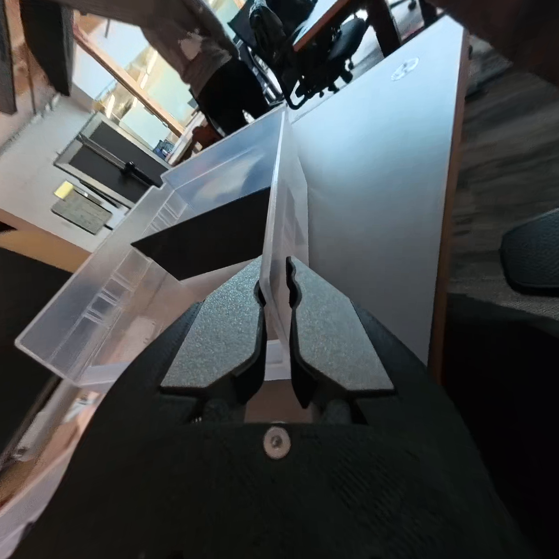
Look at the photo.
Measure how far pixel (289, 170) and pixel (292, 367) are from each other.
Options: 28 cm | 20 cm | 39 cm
20 cm
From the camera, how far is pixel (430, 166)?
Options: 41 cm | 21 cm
21 cm
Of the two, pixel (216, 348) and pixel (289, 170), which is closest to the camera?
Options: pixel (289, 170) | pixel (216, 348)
pixel (216, 348)
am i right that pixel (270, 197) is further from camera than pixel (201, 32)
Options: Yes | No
No
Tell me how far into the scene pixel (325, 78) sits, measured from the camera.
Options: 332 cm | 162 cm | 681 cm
162 cm
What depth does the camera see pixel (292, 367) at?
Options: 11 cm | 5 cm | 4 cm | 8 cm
8 cm
